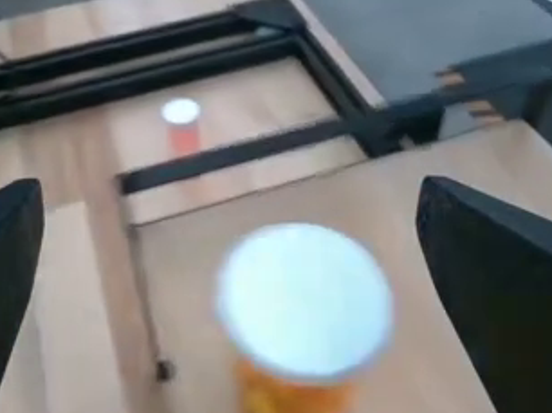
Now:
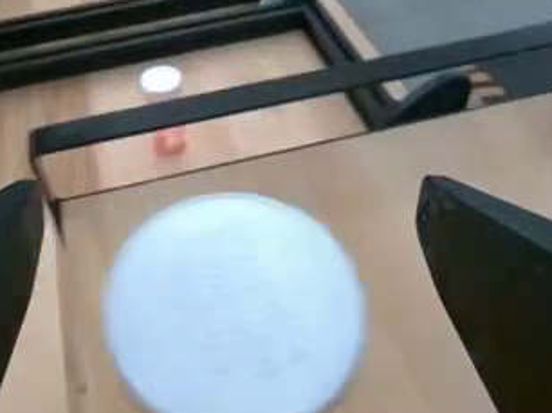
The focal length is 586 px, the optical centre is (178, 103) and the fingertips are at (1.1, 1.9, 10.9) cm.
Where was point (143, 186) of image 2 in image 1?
[194, 213]
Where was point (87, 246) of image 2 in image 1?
[162, 264]
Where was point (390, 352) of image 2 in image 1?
[406, 335]
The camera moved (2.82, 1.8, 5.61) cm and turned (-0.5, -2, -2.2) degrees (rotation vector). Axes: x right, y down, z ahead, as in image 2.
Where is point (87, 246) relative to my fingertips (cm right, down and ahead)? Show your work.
Match in image 1: (162, 264)
Lens distortion: small
With the camera's turn undone = (162, 264) rotated by (0.5, 2, 2.2) degrees = (176, 258)
Parallax in x = 176 − 87 = 89 px
Pixels from centre = 176 − 178 = -2 px
Depth = (focal length × move right − pixels from centre × move ahead) ÷ parallax = (586 × 2.82 − (-2) × 5.61) ÷ 89 = (1652.52 − (-11.22)) ÷ 89 = 1663.74 ÷ 89 = 18.7 cm
Right of the camera = (x − centre x) × depth ÷ focal length = (87 − 178) × 18.7 ÷ 586 = -2.9 cm
Down from the camera = (y − centre y) × depth ÷ focal length = (246 − 103) × 18.7 ÷ 586 = 4.6 cm
From the fingertips = (right, down, depth) − fingertips = (-2.9, 4.6, 18.7) − (1.1, 1.9, 10.9) = (-4.0, 2.7, 7.8) cm
Between the fingers? no
